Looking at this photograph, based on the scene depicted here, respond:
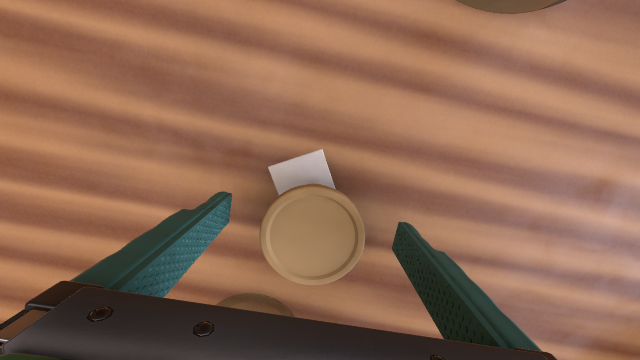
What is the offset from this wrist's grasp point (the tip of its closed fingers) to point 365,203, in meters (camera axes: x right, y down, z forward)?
(0.046, -0.011, 0.034)

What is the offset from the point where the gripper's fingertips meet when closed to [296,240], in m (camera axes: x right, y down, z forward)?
(-0.012, 0.010, -0.018)

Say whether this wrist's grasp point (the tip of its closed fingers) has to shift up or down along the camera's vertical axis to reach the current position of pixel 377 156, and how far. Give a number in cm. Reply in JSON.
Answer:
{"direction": "up", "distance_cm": 5.3}

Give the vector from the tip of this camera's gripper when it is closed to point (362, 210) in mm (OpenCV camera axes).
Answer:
(43, -5, 35)

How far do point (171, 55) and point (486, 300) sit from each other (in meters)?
0.264

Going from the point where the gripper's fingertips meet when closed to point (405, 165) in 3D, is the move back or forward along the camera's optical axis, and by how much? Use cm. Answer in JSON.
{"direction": "forward", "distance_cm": 2.7}

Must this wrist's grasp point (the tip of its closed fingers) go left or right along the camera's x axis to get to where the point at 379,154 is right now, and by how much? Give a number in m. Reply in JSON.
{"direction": "right", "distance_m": 0.056}

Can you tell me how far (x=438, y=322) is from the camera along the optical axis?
0.129 metres

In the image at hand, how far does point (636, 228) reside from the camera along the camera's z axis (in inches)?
9.70

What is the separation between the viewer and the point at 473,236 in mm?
247

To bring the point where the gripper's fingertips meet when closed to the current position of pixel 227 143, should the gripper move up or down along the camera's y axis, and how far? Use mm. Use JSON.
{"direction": "up", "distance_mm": 64}

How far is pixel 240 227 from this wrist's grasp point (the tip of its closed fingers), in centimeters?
7.9

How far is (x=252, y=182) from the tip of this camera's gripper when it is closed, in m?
0.069

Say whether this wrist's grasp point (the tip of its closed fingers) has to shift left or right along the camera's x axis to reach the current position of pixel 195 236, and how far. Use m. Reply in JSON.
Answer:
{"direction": "left", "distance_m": 0.062}

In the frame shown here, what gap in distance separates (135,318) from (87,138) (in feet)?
0.769

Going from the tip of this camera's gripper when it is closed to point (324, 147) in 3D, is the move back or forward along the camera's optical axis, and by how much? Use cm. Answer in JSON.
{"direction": "forward", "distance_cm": 2.3}

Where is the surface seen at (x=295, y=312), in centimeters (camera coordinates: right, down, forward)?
(-2.4, 13.2, 26.3)

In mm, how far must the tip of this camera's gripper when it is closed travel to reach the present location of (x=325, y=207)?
28

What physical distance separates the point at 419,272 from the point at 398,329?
0.483ft

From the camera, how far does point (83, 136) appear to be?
0.739 feet
